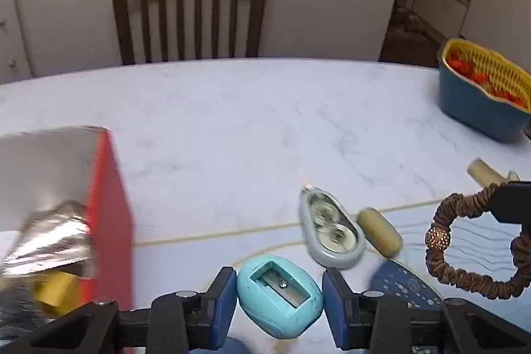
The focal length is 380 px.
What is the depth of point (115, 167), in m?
0.265
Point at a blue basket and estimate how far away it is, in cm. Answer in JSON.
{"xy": [497, 117], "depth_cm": 44.4}
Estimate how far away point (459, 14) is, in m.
2.280
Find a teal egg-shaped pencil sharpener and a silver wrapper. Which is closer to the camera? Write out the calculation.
Teal egg-shaped pencil sharpener: pixel (278, 295), depth ≈ 14.5 cm
Silver wrapper: pixel (54, 238), depth ≈ 24.5 cm
Depths: 14.5 < 24.5
Closer: teal egg-shaped pencil sharpener
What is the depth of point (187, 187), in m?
0.363
